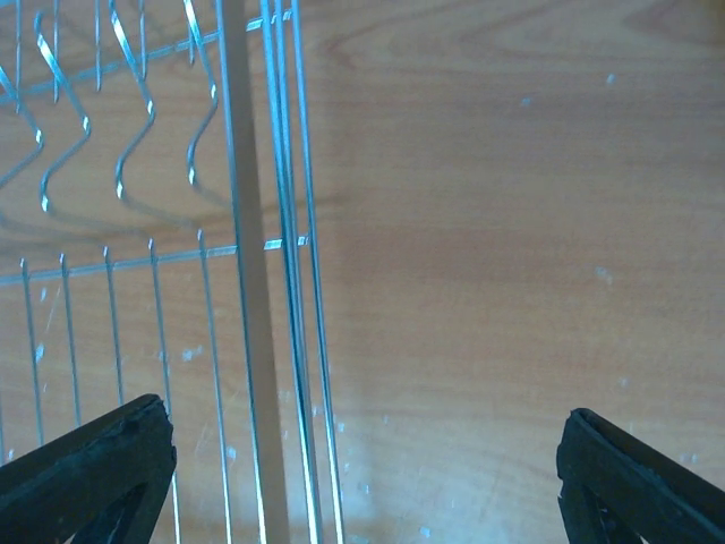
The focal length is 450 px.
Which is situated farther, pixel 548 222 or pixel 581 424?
pixel 548 222

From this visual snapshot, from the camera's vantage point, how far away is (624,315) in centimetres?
18.8

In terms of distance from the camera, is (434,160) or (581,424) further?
(434,160)

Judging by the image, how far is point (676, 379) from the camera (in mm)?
182

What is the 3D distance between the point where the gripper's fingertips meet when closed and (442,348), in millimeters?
120

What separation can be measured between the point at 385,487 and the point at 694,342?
0.497 feet

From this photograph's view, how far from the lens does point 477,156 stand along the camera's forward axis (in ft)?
0.681

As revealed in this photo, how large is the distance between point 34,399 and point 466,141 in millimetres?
308

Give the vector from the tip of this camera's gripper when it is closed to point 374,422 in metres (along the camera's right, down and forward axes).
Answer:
(0.005, 0.043, 0.123)

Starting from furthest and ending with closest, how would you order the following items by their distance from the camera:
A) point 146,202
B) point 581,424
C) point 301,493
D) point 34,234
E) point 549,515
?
point 34,234 > point 146,202 > point 301,493 > point 549,515 > point 581,424

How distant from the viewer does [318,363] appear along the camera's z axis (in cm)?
22.8

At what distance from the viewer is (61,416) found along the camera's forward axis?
0.277 m

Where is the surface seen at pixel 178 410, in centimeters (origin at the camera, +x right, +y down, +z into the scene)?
(-10.5, 8.1, 25.2)

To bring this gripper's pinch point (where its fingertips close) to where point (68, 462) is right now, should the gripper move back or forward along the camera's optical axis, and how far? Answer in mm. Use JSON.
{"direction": "back", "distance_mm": 29}

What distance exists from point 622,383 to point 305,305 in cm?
15.0

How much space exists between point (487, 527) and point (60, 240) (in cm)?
29.6

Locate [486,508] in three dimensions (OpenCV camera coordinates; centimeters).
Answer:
(5.7, 11.0, 20.3)

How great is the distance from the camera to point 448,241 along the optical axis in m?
0.211

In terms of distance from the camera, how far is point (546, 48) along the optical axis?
0.656 feet

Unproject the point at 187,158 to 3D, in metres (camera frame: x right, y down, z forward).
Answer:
(-0.100, -0.064, 0.252)

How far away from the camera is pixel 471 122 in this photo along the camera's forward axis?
209 millimetres

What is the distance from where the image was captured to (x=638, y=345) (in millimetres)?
186

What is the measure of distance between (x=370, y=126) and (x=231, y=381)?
15.4 cm

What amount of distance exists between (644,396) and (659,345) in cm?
2.3

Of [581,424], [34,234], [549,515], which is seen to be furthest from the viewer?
[34,234]

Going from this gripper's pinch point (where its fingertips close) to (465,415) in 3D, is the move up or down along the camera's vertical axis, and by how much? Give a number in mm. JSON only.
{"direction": "down", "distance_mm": 35}

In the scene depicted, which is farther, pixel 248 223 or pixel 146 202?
pixel 146 202
